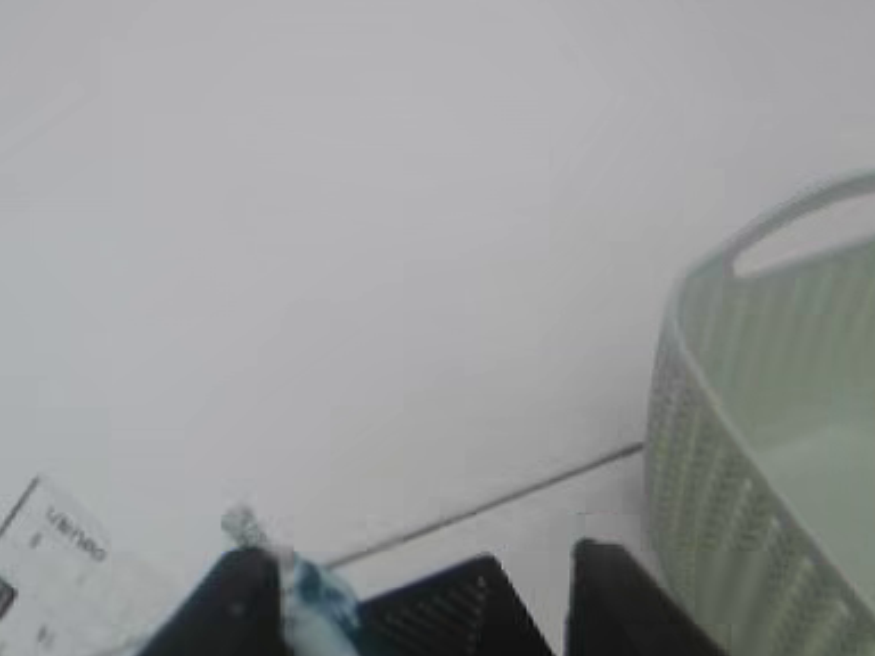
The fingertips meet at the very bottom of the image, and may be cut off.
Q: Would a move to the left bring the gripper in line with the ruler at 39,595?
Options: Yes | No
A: Yes
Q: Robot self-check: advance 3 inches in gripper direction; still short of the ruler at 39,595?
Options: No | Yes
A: No
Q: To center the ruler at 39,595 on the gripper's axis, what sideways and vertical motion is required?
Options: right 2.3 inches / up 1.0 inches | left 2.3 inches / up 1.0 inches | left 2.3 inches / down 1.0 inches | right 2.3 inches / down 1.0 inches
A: left 2.3 inches / down 1.0 inches
